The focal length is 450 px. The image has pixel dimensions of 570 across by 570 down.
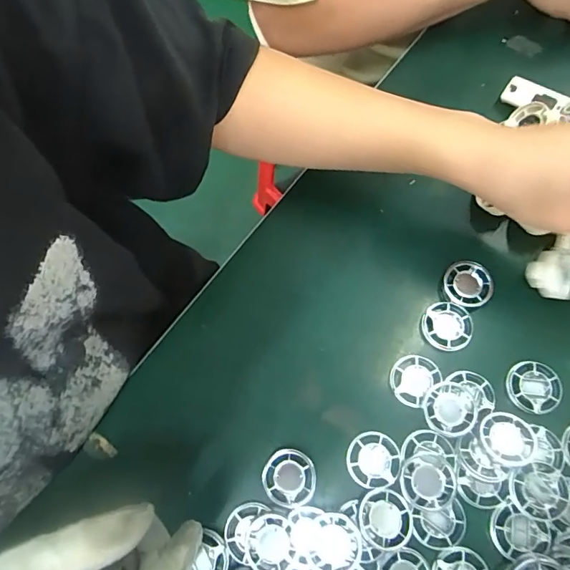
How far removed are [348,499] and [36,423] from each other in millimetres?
217

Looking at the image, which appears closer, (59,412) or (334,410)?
(59,412)

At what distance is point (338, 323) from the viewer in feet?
1.24

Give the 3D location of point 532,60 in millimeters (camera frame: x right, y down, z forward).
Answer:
(254, -231, 466)

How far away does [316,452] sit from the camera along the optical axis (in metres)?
0.34

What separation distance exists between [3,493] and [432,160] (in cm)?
37.0

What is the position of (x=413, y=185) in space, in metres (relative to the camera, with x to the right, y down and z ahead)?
(0.118, -0.092, 0.415)

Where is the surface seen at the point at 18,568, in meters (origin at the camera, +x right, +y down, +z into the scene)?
(-0.129, 0.137, 0.219)

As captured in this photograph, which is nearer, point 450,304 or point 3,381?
point 3,381

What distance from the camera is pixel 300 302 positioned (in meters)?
0.38

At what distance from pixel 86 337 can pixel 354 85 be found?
271 mm

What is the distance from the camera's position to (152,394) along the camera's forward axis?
36.6 centimetres

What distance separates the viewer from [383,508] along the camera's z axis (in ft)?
1.04

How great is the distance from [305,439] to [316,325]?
0.298 feet

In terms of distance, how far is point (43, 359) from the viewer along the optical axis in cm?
29.0

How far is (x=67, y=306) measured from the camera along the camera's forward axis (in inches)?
10.45

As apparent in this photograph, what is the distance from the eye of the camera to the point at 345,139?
0.34 meters

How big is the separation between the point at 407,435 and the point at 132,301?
0.24 metres

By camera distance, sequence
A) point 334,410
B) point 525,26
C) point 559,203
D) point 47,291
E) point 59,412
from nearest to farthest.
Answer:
point 47,291 → point 559,203 → point 59,412 → point 334,410 → point 525,26

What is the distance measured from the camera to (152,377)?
1.215 feet

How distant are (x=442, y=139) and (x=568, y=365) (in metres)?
0.21

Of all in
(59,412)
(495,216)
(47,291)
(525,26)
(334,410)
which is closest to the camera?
(47,291)

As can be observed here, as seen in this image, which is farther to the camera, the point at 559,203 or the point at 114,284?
the point at 114,284
